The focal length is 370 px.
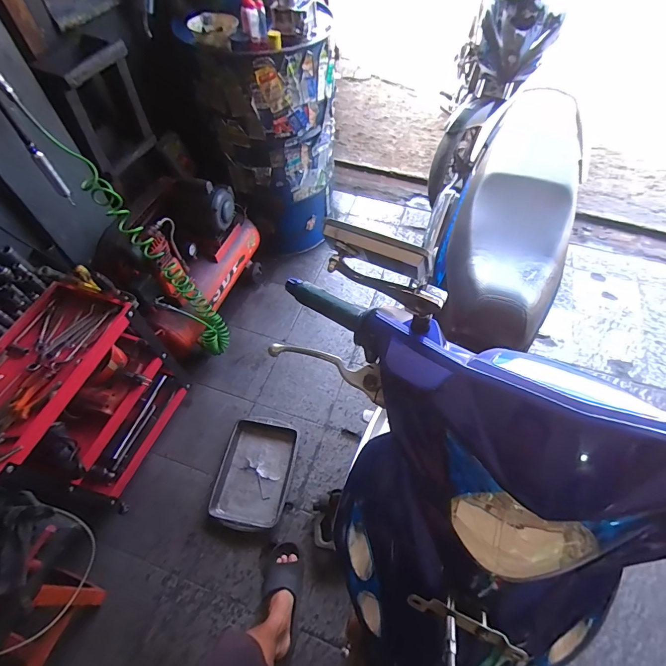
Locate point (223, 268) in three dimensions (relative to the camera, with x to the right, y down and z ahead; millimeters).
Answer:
(-440, -261, 1497)

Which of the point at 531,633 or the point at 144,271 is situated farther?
the point at 144,271

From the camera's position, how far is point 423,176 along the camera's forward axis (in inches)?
87.40

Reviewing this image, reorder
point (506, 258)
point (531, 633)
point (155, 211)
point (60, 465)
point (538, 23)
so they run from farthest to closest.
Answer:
point (538, 23) > point (155, 211) > point (60, 465) > point (506, 258) > point (531, 633)

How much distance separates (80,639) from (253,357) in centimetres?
97.9

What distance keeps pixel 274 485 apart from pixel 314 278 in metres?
0.947

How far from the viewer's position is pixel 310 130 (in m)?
1.406

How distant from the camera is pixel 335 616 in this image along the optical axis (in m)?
1.079

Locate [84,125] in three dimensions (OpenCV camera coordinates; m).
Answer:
(-0.712, -0.594, 1.067)

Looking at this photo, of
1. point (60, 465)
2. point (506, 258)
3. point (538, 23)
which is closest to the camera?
point (506, 258)

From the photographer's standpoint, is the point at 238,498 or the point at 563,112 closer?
the point at 563,112

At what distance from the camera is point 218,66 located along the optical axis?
3.866ft

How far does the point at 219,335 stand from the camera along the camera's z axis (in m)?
1.411

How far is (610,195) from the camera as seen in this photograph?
2160mm

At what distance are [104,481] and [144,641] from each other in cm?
47.2

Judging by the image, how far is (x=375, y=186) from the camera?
2.191 m

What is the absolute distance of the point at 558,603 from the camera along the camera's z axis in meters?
0.464

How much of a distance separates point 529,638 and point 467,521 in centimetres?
20.5

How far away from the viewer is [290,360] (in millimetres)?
1551

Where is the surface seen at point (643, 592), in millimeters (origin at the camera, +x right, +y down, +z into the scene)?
(920, 768, 1102)

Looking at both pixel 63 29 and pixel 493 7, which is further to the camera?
pixel 493 7

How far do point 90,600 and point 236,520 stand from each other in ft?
1.407

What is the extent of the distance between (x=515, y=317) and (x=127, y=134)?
50.21 inches
